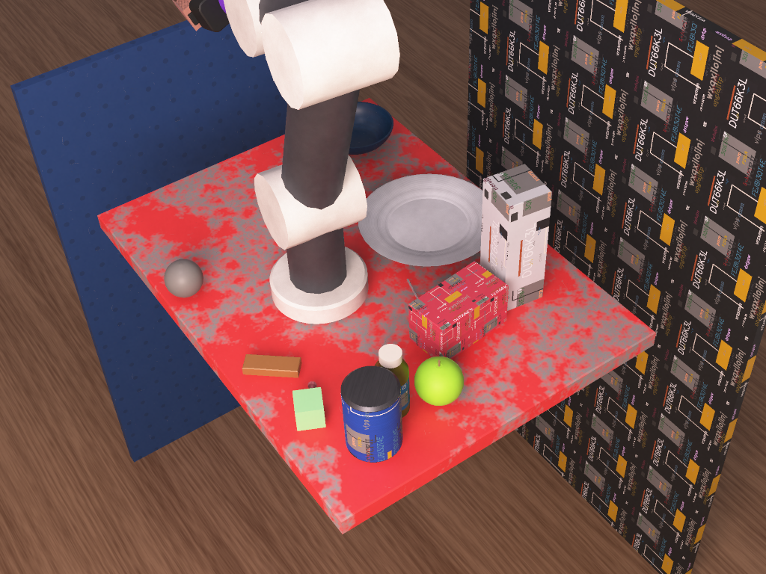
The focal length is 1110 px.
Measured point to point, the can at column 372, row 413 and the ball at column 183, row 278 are 0.41 metres apart.
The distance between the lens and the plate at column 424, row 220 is 1.74 metres.
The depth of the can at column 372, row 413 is 1.34 metres.
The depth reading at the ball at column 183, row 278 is 1.60 metres.
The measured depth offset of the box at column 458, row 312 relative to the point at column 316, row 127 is 0.20 metres.
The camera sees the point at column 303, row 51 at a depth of 1.18 metres.
